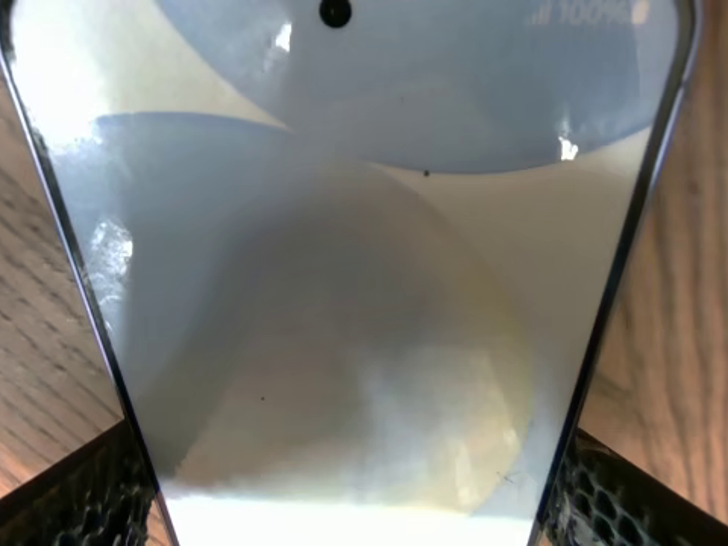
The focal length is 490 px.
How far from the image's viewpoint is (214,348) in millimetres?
75

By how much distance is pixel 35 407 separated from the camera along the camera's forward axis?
0.09m

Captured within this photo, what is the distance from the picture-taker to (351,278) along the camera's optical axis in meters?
0.07

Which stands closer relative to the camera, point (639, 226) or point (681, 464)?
point (639, 226)

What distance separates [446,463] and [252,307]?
0.144 feet

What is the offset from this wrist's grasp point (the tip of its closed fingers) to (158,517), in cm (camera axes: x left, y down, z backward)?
(4.0, 1.6, -0.3)

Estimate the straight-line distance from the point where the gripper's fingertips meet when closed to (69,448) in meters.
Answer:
0.06

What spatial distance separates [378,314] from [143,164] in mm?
38

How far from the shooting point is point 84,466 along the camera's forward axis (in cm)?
7.2

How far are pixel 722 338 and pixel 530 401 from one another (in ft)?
0.12

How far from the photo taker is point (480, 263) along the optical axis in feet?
0.23

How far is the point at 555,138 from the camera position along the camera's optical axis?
2.39 inches

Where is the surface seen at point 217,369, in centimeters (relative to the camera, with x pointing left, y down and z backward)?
(2.3, 1.5, -7.7)

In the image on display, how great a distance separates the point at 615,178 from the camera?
0.06m

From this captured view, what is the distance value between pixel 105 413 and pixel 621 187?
9.8cm

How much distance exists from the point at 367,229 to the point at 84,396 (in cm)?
6.7

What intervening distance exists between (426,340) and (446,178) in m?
0.03

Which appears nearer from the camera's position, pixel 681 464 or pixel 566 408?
pixel 566 408

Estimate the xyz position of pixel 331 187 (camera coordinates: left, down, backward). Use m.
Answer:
(0.004, -0.011, -0.064)

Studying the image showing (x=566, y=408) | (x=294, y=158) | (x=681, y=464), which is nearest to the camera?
(x=294, y=158)

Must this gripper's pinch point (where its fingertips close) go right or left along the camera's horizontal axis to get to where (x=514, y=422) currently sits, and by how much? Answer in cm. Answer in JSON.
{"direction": "right", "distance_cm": 2.7}

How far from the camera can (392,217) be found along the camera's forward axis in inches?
2.58

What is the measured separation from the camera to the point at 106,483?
76 mm

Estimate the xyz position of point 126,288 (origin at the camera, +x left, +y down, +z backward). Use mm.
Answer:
(34, 2, -71)

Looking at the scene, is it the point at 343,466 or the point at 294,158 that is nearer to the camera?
the point at 294,158

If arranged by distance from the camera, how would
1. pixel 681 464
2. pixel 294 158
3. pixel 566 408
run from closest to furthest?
pixel 294 158 < pixel 566 408 < pixel 681 464
